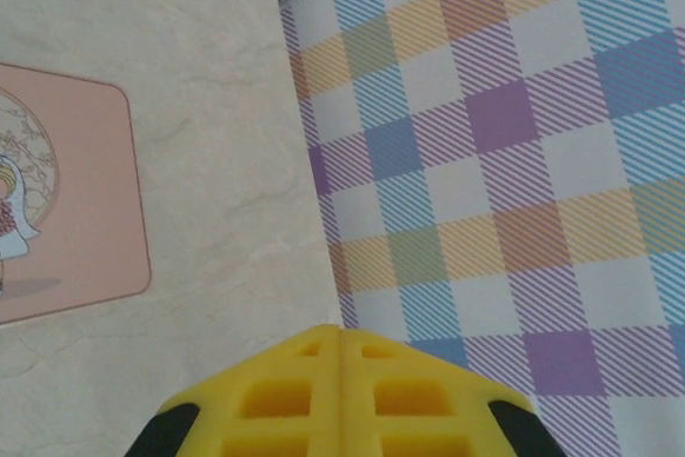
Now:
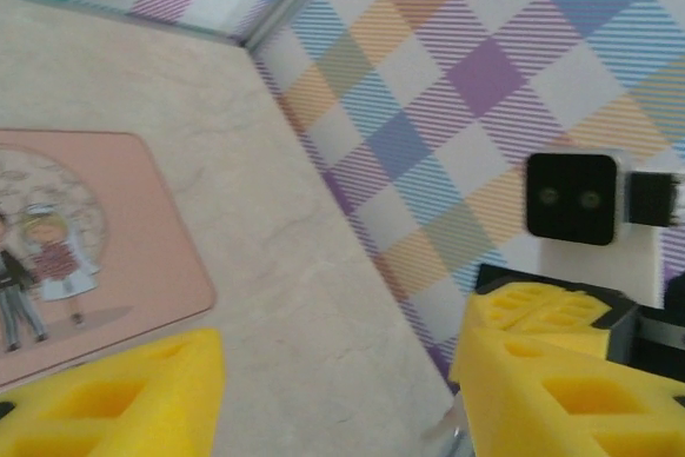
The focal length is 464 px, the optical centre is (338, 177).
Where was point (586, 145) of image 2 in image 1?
[570, 222]
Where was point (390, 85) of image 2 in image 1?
[407, 86]
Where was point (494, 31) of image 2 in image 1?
[528, 75]
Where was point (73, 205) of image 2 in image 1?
[27, 159]
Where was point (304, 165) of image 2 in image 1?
[295, 137]
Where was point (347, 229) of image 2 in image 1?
[316, 213]
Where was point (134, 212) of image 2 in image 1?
[92, 176]
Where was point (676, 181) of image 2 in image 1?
moved
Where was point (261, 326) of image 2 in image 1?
[196, 298]
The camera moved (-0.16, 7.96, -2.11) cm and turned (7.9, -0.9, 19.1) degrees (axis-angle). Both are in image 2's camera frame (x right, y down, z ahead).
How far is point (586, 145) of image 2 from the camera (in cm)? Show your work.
Match in image 1: (570, 222)
Lens distortion: small
Corrected for the turn = (570, 222) rotated by (-7.9, 0.9, -19.1) degrees = (594, 205)
Parallax in y = 205 − 145 = 60 px
Pixels from centre = 205 − 177 = 28 px
Depth = (focal length × move down − pixels from centre × move ahead) ÷ parallax = (464 × 7.96 − 28 × (-2.11)) ÷ 60 = (3693.44 − (-59.08)) ÷ 60 = 3752.52 ÷ 60 = 62.5 cm
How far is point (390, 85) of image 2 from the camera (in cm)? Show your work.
Match in image 1: (407, 86)
Lens distortion: small
Corrected for the turn = (407, 86) rotated by (-7.9, 0.9, -19.1) degrees = (390, 132)
Parallax in y = 132 − 85 = 47 px
Pixels from centre = 132 − 177 = -45 px
Depth = (focal length × move down − pixels from centre × move ahead) ÷ parallax = (464 × 7.96 − (-45) × (-2.11)) ÷ 47 = (3693.44 − 94.95) ÷ 47 = 3598.49 ÷ 47 = 76.6 cm
